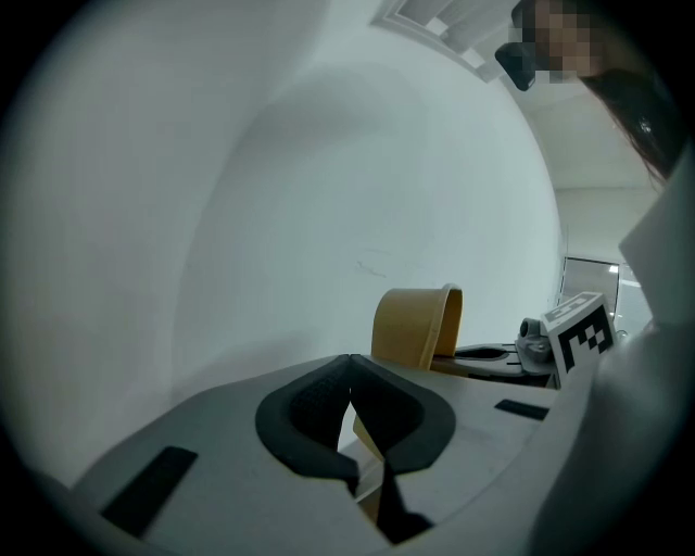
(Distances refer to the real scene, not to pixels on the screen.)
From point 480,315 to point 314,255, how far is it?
0.525 metres

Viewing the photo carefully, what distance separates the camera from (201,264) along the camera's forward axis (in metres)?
0.190

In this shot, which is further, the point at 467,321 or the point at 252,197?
the point at 467,321

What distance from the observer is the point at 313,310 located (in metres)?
0.255

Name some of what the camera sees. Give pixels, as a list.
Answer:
- container (419, 326)

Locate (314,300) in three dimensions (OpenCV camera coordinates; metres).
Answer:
(-0.054, 0.036, 0.253)

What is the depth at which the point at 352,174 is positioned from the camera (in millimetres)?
246

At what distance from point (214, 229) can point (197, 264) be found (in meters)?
0.057

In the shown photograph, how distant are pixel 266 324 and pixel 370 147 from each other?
351mm

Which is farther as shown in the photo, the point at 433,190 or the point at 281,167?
the point at 433,190

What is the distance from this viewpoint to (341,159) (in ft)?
0.776

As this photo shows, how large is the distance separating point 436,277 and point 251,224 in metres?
0.361

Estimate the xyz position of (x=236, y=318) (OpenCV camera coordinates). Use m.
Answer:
(-0.170, 0.063, 0.216)

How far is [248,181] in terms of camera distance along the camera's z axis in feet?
0.644

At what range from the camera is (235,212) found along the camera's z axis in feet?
0.646

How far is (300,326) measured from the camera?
0.824 feet

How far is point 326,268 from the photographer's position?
0.253 m

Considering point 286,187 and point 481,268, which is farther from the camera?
point 481,268
